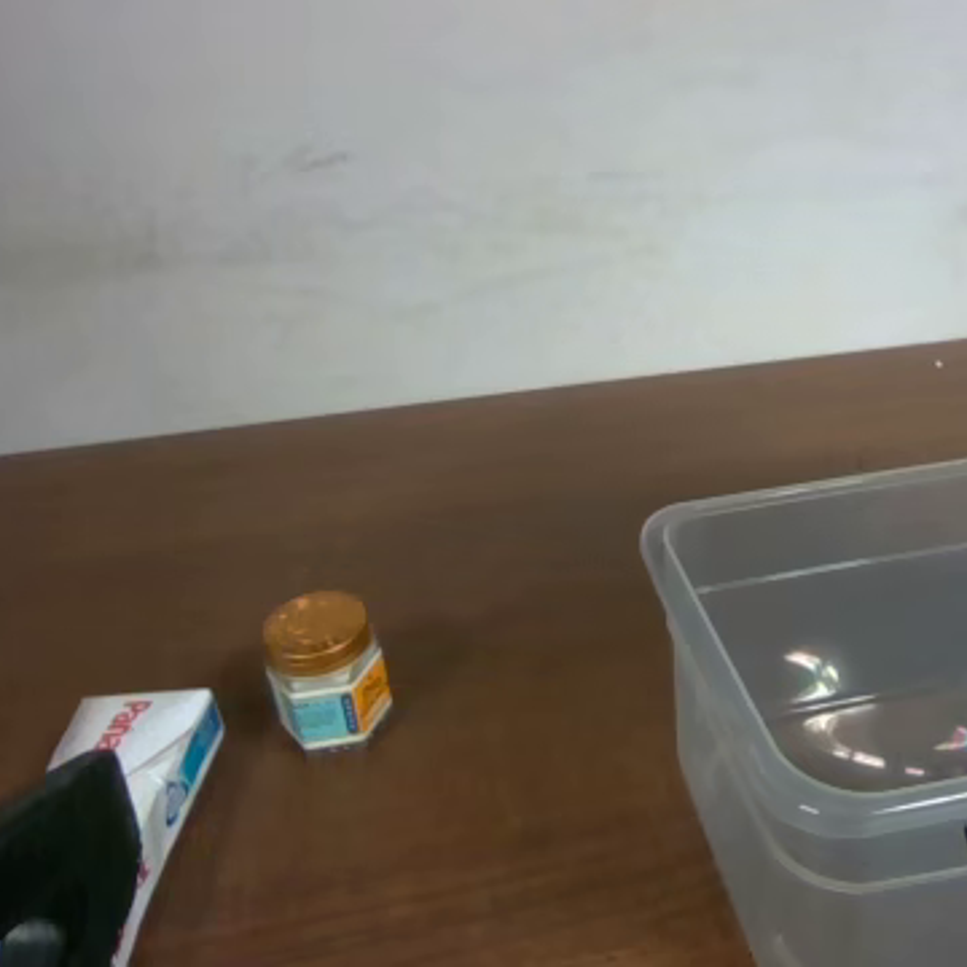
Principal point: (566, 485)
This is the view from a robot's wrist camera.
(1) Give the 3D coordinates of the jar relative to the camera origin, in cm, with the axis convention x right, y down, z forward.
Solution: -8.7, 6.7, 31.8
